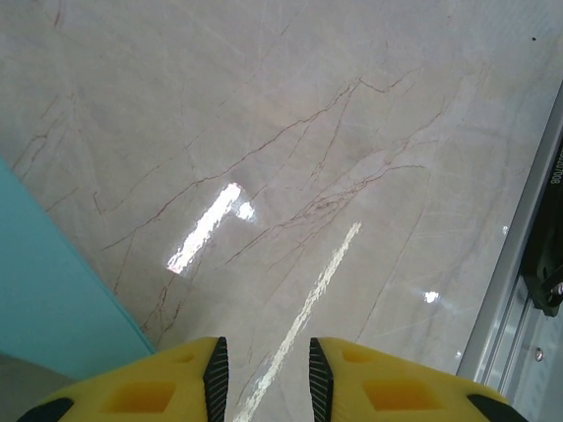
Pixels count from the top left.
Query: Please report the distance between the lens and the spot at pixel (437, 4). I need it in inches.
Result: Around 7.0 in.
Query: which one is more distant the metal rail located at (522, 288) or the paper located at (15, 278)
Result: My answer is the metal rail.
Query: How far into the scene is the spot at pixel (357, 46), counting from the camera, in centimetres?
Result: It's 14.1 cm away.
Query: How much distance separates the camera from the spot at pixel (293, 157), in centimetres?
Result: Roughly 12.3 cm.
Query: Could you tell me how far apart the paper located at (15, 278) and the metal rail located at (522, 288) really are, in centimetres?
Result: I get 30.9 cm.
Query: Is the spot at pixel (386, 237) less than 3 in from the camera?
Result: No.
